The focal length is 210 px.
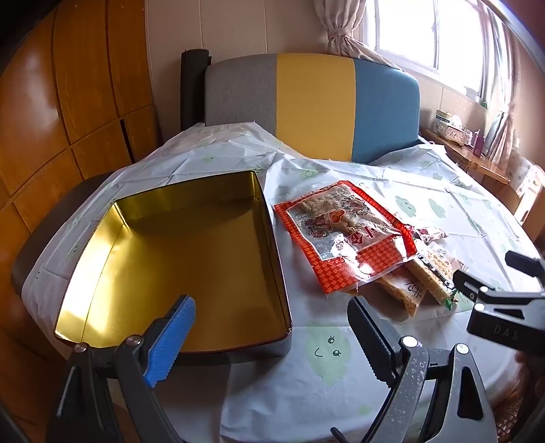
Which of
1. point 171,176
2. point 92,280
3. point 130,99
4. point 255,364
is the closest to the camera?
point 255,364

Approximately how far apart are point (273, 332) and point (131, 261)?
234 mm

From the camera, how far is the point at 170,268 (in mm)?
256

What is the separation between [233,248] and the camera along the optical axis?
0.276m

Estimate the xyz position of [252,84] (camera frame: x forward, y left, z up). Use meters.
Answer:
(0.799, 0.085, 0.728)

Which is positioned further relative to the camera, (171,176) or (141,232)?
(171,176)

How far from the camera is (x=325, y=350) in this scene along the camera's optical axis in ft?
0.575

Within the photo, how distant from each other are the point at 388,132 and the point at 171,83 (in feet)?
4.380

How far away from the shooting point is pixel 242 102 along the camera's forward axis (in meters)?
0.849

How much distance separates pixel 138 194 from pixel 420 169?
97.3 cm

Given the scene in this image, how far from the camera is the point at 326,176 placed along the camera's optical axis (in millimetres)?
405

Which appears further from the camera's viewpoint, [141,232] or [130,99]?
[130,99]

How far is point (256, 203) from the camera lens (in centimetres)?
34.4

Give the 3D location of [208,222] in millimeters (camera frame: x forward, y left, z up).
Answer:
(317, 97, 24)

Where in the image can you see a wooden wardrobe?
[68, 102]

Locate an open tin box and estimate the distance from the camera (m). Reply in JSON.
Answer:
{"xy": [191, 258], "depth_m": 0.267}

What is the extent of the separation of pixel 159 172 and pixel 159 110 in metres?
1.068

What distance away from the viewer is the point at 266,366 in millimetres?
168

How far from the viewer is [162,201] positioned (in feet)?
1.096
